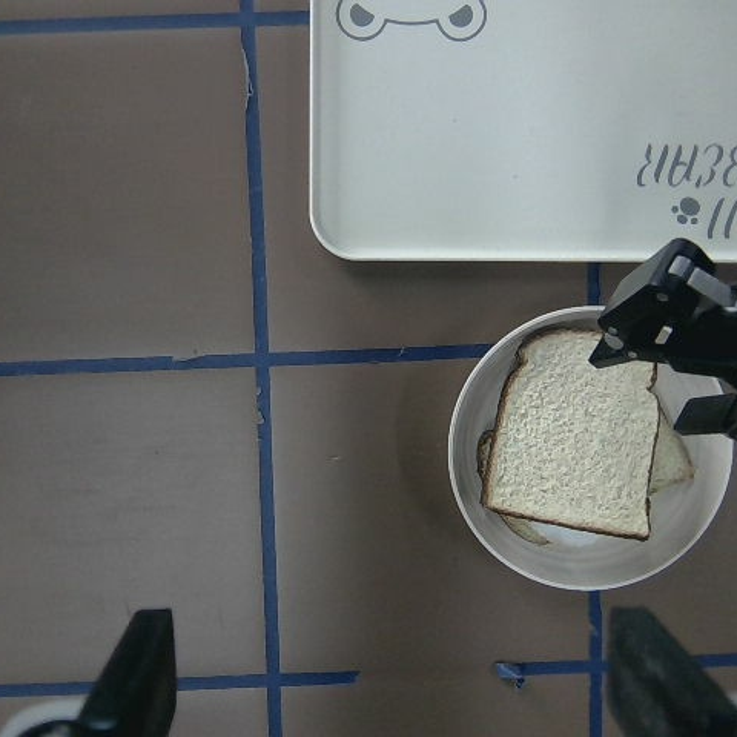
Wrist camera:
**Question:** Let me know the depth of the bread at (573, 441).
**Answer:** 480 mm

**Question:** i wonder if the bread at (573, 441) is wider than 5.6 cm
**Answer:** yes

